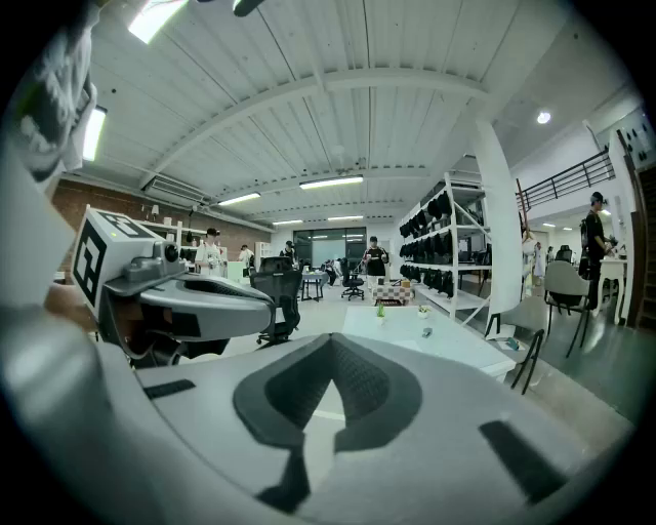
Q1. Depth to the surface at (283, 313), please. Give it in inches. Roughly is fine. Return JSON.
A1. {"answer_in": 60}

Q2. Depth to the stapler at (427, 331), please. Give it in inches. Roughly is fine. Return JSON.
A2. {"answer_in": 24}

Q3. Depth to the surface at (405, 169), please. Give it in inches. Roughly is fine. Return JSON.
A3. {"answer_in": 105}

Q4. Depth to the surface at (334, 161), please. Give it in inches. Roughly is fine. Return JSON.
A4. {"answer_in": 104}

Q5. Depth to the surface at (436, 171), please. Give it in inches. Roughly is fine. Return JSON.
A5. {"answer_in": 95}

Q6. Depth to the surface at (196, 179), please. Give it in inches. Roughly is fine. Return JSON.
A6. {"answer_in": 103}

